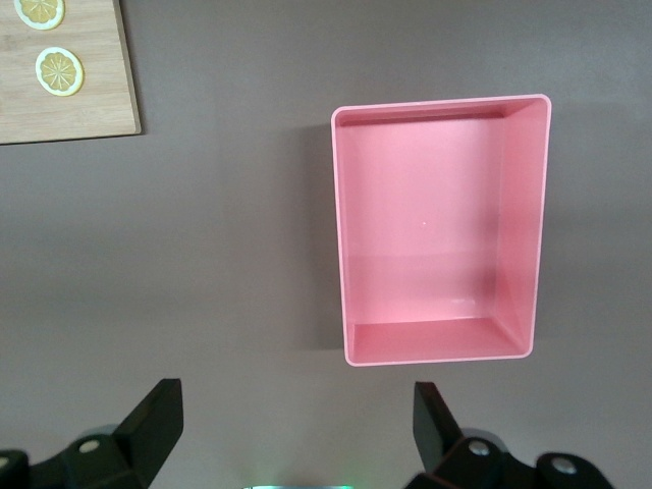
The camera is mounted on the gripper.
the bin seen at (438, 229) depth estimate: 22.2 inches.
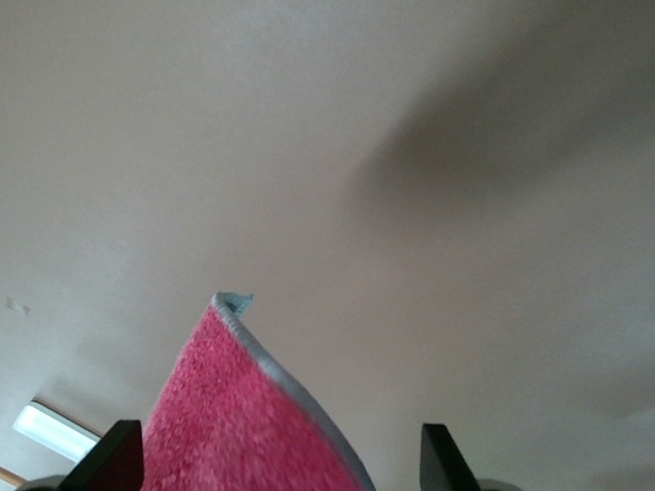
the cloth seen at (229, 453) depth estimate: 6.5 inches.
